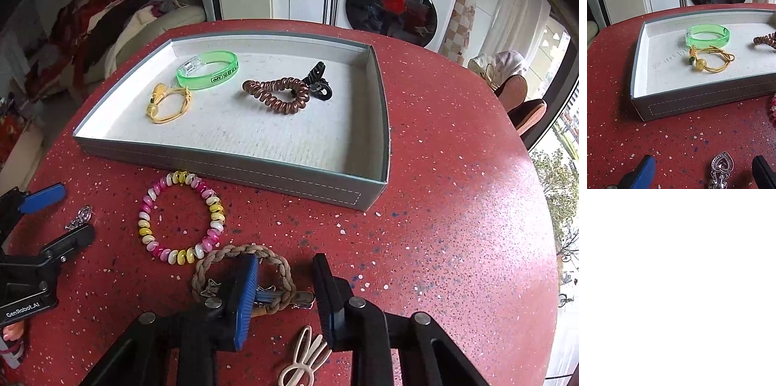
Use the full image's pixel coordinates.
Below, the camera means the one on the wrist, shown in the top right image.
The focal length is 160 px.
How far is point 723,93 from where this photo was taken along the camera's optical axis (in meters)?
0.15

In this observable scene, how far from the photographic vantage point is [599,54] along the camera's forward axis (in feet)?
1.02

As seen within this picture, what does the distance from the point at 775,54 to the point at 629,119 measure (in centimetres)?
22.3

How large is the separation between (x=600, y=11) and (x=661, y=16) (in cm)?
77.0

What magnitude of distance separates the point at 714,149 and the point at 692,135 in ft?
0.08

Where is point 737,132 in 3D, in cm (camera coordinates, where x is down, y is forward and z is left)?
(3.5, 13.7, -5.1)

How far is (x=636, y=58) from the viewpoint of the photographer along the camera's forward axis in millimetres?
187

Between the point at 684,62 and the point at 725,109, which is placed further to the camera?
the point at 684,62

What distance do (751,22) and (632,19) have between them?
1.101ft

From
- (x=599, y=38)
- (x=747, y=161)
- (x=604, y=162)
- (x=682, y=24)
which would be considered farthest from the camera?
(x=599, y=38)

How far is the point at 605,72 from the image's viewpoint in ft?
0.82

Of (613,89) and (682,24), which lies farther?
(682,24)

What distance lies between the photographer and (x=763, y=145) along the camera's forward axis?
123 millimetres

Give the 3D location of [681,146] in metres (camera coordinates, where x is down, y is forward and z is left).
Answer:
(0.046, 0.137, 0.001)

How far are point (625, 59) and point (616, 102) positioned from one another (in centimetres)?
10.2

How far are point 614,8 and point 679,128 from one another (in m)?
1.05

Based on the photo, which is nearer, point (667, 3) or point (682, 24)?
point (682, 24)

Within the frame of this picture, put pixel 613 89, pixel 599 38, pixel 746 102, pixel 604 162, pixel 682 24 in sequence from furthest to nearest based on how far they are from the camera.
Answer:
pixel 599 38 → pixel 682 24 → pixel 613 89 → pixel 746 102 → pixel 604 162

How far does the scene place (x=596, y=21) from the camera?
36.57 inches

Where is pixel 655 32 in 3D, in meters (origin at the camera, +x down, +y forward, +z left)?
(-0.123, 0.298, 0.053)

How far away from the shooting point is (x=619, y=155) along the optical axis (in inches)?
5.53

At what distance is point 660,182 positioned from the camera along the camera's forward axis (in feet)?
0.38

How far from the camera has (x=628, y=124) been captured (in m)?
0.16
